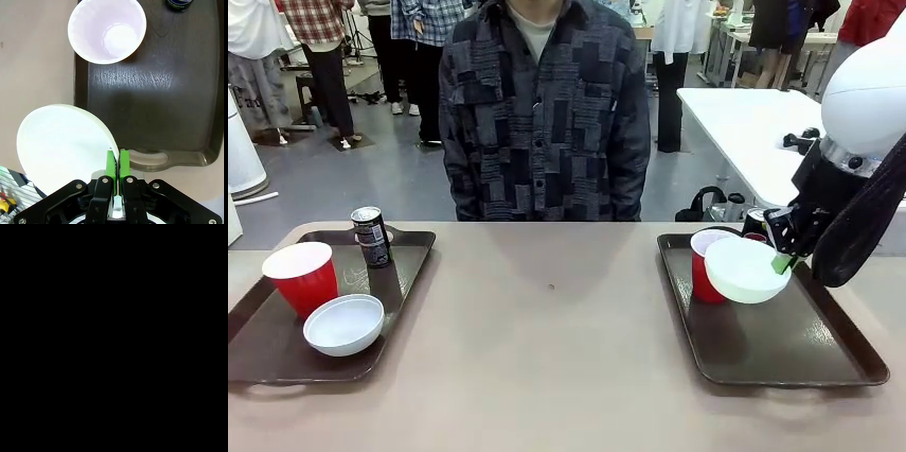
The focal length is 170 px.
Q: What's the depth to the white bowl at (62, 145) (centimeters)? Answer in a sentence.
A: The white bowl at (62, 145) sits 18.8 centimetres from the camera.
Q: Work out how far the surface at (59, 88) is from the camera's viewpoint. Measure in centimeters. Answer in a sentence.
A: The range from the camera to the surface at (59, 88) is 33.9 centimetres.
Q: distance camera the surface at (5, 216)
Measure in centimeters. Answer in a sentence.
A: The surface at (5, 216) has a depth from the camera of 67.8 centimetres.
Q: Quick one: depth of the surface at (136, 97) (centimeters)? Answer in a sentence.
A: The camera is separated from the surface at (136, 97) by 30.9 centimetres.
Q: The surface at (17, 40) or the surface at (71, 109), which one's closer? Answer in a sentence.
A: Looking at the surface at (71, 109) and the surface at (17, 40), the camera sits closer to the surface at (71, 109).
Q: Which one is closer to the lens, the surface at (214, 217) or the surface at (197, 65), in this image? Answer in a sentence.
A: In this photo, of the surface at (214, 217) and the surface at (197, 65), the one closer to the camera is the surface at (214, 217).
Q: Kindly provide the distance between the white bowl at (62, 145) and the surface at (59, 88). Measure in centimeters. Answer in a sentence.
A: The direct distance between the white bowl at (62, 145) and the surface at (59, 88) works out to 18.1 centimetres.
